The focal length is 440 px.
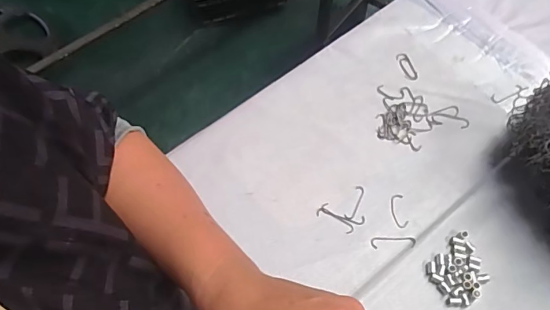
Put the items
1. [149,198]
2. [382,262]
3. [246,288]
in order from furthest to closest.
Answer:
[382,262] → [149,198] → [246,288]

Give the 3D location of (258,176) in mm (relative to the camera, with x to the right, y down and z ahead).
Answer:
(-18, 25, 488)

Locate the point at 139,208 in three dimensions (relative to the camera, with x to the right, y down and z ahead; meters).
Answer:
(-0.089, 0.036, 0.292)

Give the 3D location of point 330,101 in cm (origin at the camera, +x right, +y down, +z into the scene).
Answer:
(6.7, -6.3, 53.6)

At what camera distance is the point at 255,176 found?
1.600 ft

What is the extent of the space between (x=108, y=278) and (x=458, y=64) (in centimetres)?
49.1

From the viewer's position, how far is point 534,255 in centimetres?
43.4

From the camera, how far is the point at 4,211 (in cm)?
19.6

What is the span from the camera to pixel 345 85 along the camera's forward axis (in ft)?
1.791

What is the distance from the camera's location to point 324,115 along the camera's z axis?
20.76 inches

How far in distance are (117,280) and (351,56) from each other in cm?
42.0

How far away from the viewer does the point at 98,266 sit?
0.246 meters

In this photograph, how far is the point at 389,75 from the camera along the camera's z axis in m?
0.552

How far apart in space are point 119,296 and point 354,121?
34.6 cm

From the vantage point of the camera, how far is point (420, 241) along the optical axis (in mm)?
442

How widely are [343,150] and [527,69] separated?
10.45 inches

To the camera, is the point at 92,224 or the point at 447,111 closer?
the point at 92,224

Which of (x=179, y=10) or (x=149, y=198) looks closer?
(x=149, y=198)

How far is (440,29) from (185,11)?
1252 mm

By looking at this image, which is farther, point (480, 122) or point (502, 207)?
point (480, 122)

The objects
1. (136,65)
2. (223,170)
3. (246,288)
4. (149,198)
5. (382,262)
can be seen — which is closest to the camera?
(246,288)

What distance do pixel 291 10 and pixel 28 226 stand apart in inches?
64.16

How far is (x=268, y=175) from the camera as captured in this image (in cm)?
48.9
